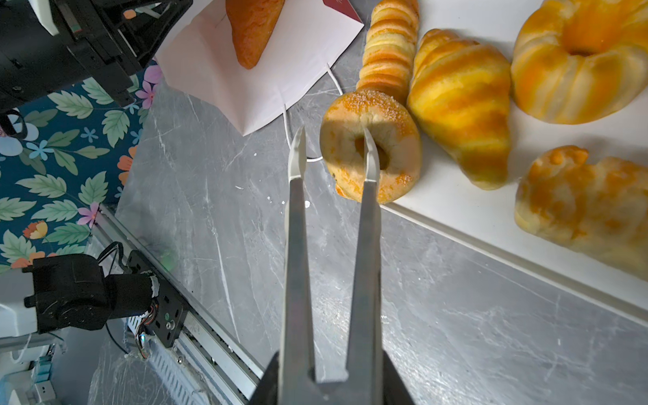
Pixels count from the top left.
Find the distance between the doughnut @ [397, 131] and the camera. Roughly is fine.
222 mm.
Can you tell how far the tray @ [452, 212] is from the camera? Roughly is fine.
244 mm.
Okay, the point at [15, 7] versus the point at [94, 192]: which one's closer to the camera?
The point at [15, 7].
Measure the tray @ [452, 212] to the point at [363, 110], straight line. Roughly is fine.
116 mm.
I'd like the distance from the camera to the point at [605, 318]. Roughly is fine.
183 mm.
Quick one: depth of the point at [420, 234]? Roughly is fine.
258 mm.
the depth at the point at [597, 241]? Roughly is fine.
162 mm.
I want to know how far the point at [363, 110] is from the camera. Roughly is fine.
222 mm.
